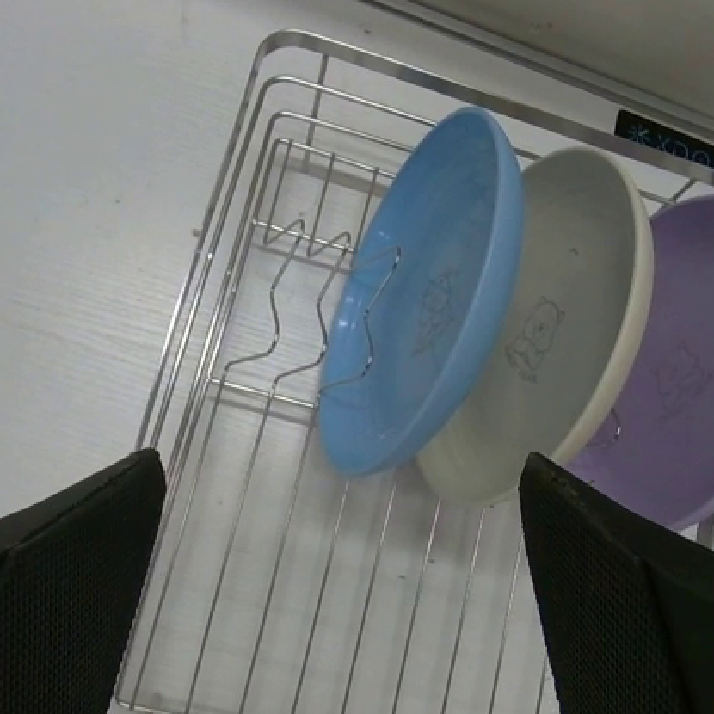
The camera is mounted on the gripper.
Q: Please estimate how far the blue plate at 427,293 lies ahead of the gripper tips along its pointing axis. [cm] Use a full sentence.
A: The blue plate at 427,293 lies ahead of the gripper tips, along the gripper axis, by 20.0 centimetres.
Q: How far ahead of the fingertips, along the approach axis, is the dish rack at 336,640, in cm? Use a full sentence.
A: Ignoring sideways offset, the dish rack at 336,640 is ahead of the fingertips along the approach axis by 6.6 centimetres.
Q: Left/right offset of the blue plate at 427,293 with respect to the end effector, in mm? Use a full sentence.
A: The off-center distance of the blue plate at 427,293 from the gripper centerline is 38 millimetres to the right.
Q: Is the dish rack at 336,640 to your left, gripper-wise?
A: yes
